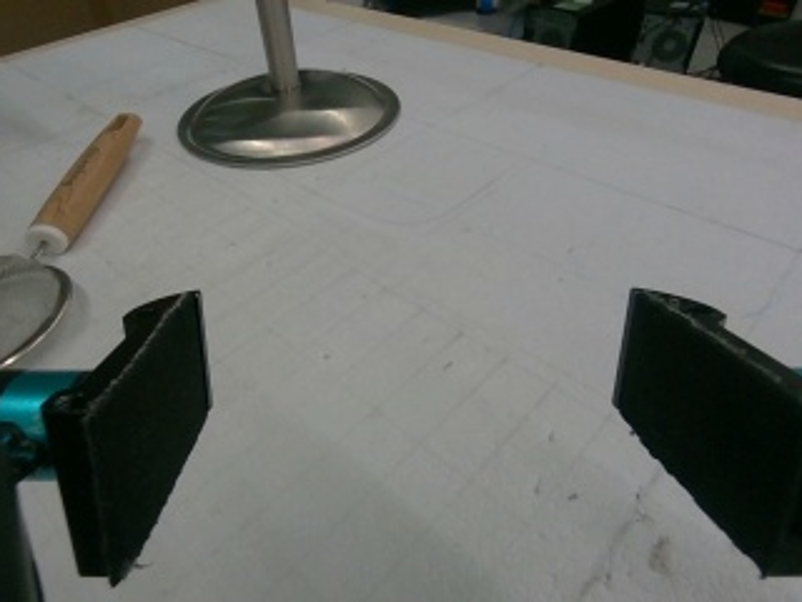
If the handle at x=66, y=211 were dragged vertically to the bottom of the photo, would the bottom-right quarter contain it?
no
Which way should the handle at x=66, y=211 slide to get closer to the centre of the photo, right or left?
right
